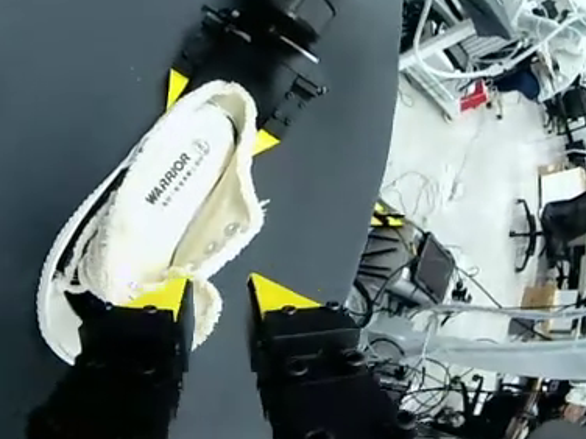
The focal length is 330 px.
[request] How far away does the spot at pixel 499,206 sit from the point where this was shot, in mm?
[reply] 2375 millimetres
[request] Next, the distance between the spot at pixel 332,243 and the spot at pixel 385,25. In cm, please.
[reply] 36.5 centimetres
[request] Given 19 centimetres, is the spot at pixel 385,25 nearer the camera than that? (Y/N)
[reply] N
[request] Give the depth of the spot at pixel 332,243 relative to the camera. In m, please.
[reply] 0.360 metres
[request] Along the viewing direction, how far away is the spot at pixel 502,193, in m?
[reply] 2.428 metres
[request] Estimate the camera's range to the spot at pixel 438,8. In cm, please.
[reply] 155.3 centimetres
